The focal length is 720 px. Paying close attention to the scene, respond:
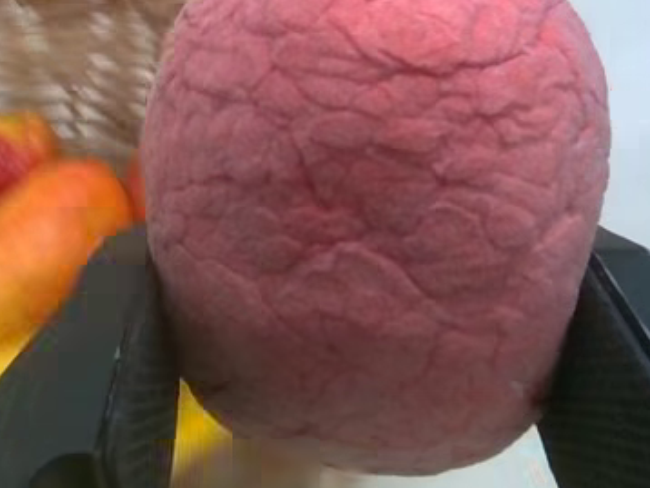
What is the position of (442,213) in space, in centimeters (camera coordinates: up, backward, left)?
(0.3, -6.7, -1.1)

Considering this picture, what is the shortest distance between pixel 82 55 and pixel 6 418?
0.20m

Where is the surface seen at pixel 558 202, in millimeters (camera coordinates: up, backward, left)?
(4, -70, -22)

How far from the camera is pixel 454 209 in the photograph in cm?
6.7

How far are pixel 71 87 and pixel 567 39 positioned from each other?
21.1 centimetres

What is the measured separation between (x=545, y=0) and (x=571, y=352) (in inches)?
1.46

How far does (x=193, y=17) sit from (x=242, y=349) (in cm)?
3.6

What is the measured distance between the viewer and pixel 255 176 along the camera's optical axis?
2.67 inches

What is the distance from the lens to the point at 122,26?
0.23 meters

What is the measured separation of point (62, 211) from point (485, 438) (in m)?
0.17

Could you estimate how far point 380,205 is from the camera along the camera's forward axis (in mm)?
67

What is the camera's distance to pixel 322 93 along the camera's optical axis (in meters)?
0.07

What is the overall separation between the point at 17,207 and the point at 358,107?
0.597ft

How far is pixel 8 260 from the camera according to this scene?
0.659ft

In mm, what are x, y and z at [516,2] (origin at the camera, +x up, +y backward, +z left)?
(24, -71, -19)

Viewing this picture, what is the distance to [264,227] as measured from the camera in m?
0.07

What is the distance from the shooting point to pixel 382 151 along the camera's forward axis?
6.5cm

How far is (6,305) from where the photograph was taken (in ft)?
0.64
